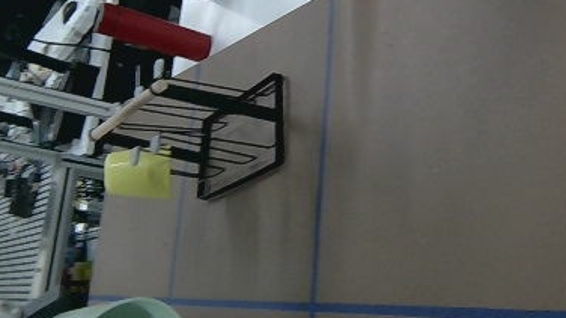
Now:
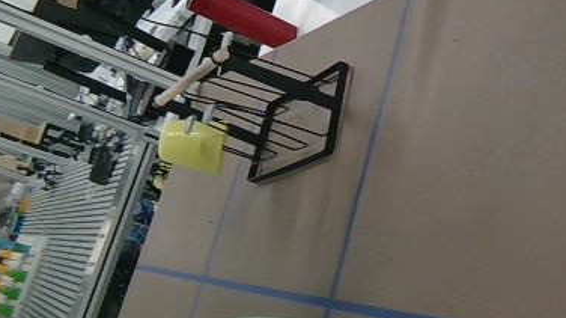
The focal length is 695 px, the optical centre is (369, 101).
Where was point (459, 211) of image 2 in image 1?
[424, 206]
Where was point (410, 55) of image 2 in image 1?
[346, 63]
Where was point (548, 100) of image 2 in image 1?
[490, 97]
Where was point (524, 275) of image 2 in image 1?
[496, 256]
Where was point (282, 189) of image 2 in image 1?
[236, 203]
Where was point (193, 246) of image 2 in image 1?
[149, 270]
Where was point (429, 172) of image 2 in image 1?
[388, 173]
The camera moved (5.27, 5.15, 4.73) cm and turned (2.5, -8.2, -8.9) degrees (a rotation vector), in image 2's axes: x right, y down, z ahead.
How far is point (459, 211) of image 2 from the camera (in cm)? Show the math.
Match in image 1: (424, 206)
Lens distortion: small
With the camera's turn undone = (424, 206) rotated by (-2.5, 8.2, 8.9) degrees = (506, 255)
Disparity in x = 506 − 459 = 47 px
Pixels from centre = 506 − 369 = 137 px
Depth = (focal length × move right − pixels from centre × move ahead) / disparity = (695 × 5.27 − 137 × 4.73) / 47 = (3662.65 − 648.01) / 47 = 3014.64 / 47 = 64.1 cm
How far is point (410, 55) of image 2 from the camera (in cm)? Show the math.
Match in image 1: (346, 63)
Lens distortion: small
With the camera's turn undone = (346, 63) rotated by (-2.5, 8.2, 8.9) degrees = (449, 98)
Disparity in y = 98 − 55 = 43 px
Pixels from centre = 98 − 101 = -3 px
Depth = (focal length × move down − pixels from centre × move ahead) / disparity = (695 × 5.15 − (-3) × 4.73) / 43 = (3579.25 − (-14.19)) / 43 = 3593.44 / 43 = 83.6 cm
